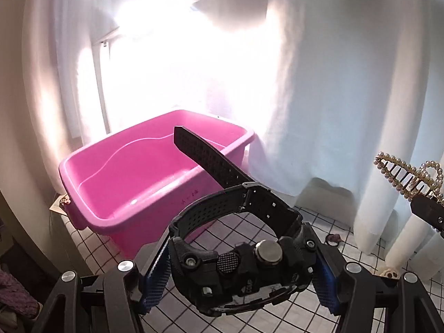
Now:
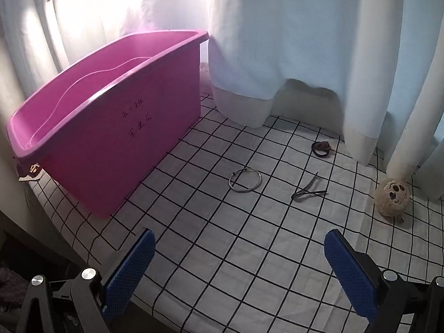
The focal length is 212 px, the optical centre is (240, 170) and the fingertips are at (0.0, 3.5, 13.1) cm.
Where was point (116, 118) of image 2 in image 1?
[175, 205]
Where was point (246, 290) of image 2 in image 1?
out of view
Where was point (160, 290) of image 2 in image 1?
out of view
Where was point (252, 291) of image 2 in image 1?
out of view
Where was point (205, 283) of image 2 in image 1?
out of view
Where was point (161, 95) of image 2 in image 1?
[211, 186]
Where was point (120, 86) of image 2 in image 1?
[185, 185]
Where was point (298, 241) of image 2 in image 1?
[306, 314]
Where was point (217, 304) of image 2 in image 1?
out of view
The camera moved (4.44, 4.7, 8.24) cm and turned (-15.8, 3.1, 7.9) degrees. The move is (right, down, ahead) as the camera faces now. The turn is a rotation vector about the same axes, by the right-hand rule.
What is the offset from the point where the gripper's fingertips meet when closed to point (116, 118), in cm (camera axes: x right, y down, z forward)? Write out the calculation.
Match in image 1: (175, 205)
Lens distortion: too large to triangulate
Estimated depth ≈ 23.0 cm
Right of the camera ≈ -15.8 cm
Down from the camera ≈ -6.6 cm
From the fingertips = (right, down, depth) − fingertips = (-15.8, -6.6, 23.0) − (0.0, 3.5, 13.1) = (-15.8, -10.1, 9.9) cm
If I closed now, would that point be between the fingertips? no
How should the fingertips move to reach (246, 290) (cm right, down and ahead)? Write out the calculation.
Match in image 1: out of view, so can't triangulate
Estimated depth ≈ 23.6 cm
Right of the camera ≈ 0.8 cm
Down from the camera ≈ 15.1 cm
From the fingertips = (right, down, depth) − fingertips = (0.8, 15.1, 23.6) − (0.0, 3.5, 13.1) = (0.8, 11.6, 10.5) cm
If I closed now, would that point be between the fingertips? no
